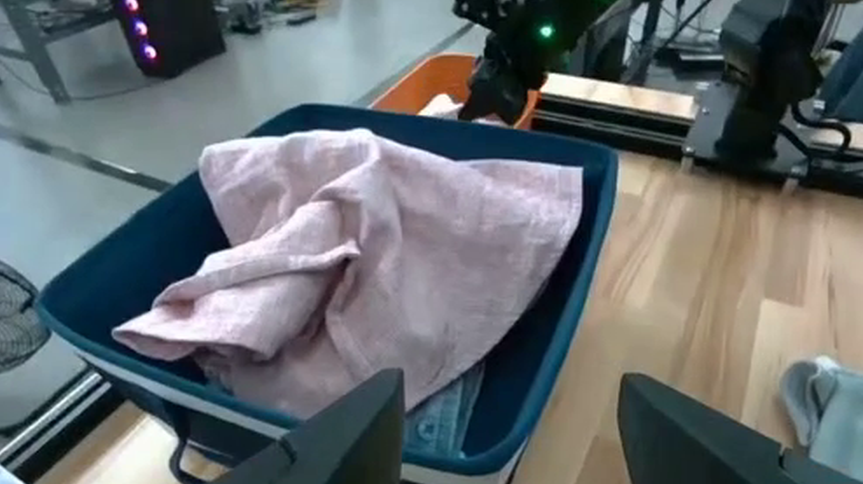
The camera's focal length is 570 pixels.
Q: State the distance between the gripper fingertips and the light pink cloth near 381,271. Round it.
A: It measures 0.23 m.
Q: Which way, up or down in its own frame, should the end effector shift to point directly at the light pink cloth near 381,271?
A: Go down.
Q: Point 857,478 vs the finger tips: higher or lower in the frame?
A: In the frame, point 857,478 appears lower than the finger tips.
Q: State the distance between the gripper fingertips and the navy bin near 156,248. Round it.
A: It measures 0.34 m.
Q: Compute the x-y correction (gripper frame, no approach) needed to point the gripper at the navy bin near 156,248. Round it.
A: Move 0.21 m to the left and 0.03 m down.
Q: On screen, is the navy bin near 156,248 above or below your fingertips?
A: The navy bin near 156,248 appears above the fingertips in the frame.
